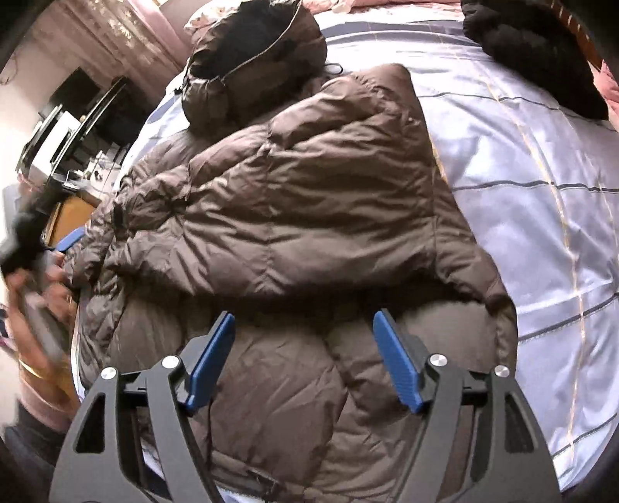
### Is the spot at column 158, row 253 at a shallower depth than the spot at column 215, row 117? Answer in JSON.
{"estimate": true}

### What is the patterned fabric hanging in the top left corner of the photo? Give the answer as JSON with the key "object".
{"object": "curtain"}

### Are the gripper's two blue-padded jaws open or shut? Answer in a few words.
Open, spread apart

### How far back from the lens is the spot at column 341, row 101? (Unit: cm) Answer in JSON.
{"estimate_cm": 17.3}

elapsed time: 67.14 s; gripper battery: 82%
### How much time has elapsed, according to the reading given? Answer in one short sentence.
The elapsed time is 67.14 s.

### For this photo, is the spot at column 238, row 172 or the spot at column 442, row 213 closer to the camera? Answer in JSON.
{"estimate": "spot at column 442, row 213"}

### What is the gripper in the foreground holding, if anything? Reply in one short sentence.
The gripper isn't holding anything between its open jaws.

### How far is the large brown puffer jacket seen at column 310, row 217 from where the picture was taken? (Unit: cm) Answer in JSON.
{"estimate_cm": 18.4}

